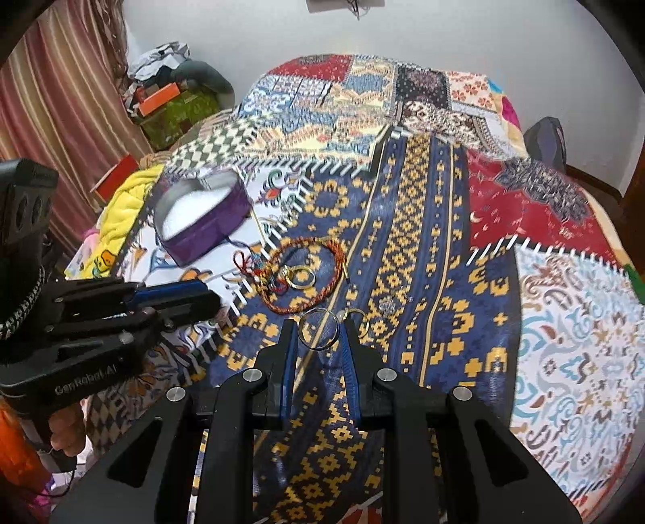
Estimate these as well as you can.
[request] Could you estimate how far the spot at <512, 261> is from the camera? In cm, please.
[reply] around 10.9 cm
[request] Give the depth of the spot at <194, 121> relative to the camera. In cm, please.
[reply] around 132.3 cm
[request] how far away is the spot at <343, 161> from the camera in this shot
In cm, please.
[reply] around 22.3 cm
[request] Compared to the spot at <367, 446>, how much farther from the lens is the spot at <432, 308>? In cm, please.
[reply] around 3.4 cm
